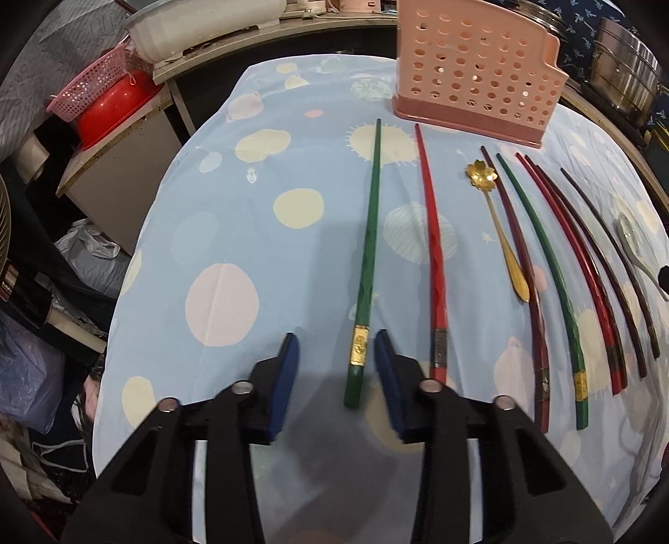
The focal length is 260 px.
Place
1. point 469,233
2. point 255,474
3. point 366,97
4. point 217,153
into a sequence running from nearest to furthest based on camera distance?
point 255,474
point 469,233
point 217,153
point 366,97

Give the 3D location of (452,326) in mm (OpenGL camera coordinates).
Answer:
(63, -29, -126)

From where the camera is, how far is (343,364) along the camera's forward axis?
0.119m

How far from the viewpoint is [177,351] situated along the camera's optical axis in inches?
4.80

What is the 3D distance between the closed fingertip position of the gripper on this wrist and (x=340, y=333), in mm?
6

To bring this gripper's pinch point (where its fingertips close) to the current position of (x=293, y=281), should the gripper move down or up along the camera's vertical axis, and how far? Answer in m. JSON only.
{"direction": "up", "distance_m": 0.029}

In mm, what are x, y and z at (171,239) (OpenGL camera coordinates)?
(-120, 23, -160)

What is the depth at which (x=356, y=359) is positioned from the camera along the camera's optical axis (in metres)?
0.117

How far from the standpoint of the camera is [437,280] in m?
0.136

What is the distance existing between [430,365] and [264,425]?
86 millimetres

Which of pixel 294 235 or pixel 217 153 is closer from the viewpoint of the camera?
pixel 294 235

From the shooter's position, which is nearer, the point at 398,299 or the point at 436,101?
the point at 398,299

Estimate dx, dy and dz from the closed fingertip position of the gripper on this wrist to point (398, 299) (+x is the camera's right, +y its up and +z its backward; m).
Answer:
(0.034, 0.020, -0.004)

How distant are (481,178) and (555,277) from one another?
0.095 metres

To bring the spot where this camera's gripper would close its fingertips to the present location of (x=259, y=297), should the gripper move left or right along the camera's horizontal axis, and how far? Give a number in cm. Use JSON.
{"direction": "left", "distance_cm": 4.1}

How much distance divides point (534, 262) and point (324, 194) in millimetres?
156

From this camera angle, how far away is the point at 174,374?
11.5 centimetres

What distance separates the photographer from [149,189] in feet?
1.660

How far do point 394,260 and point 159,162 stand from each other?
62.1 cm

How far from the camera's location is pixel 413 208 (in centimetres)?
16.4

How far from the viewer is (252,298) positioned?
137 millimetres

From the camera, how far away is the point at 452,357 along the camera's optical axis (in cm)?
11.8

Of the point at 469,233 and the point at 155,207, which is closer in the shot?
the point at 469,233

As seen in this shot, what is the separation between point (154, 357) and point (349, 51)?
2.930 ft

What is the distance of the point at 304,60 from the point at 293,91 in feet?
0.441

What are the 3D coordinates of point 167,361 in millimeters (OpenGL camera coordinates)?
(-97, -52, -119)

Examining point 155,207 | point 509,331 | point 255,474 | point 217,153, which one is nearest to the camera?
point 255,474
